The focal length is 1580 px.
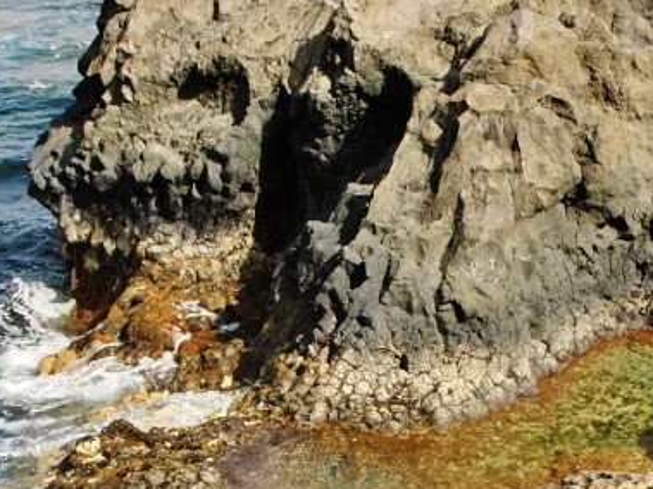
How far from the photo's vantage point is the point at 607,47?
18.1 meters

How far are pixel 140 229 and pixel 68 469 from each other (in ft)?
16.4

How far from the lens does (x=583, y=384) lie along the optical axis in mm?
16673

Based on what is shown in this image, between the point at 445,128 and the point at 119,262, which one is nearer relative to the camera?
the point at 445,128

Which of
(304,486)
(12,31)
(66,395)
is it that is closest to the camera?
(304,486)

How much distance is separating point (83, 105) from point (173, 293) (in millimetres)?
4093

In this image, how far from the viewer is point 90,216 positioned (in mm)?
20814

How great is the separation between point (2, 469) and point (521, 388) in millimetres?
5589

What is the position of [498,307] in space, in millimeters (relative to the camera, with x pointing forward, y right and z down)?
(16687, 1826, 666)

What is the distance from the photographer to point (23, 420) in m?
17.9

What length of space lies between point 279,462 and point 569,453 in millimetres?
2848

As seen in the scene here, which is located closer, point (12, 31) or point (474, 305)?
point (474, 305)

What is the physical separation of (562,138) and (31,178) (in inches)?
309

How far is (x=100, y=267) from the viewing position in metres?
20.8

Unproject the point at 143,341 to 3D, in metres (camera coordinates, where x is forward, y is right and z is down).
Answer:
(18.43, -2.12, 1.13)

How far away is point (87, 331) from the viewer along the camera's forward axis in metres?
19.9

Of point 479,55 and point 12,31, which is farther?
point 12,31

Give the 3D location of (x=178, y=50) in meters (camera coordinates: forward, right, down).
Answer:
(20.65, -1.93, -2.53)

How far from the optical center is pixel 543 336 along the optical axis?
17.0 metres

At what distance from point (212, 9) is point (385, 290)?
632 cm

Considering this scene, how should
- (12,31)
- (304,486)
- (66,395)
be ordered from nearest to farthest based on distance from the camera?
(304,486), (66,395), (12,31)

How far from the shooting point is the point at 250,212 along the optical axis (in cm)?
2010

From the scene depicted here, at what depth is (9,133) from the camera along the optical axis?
28473 millimetres
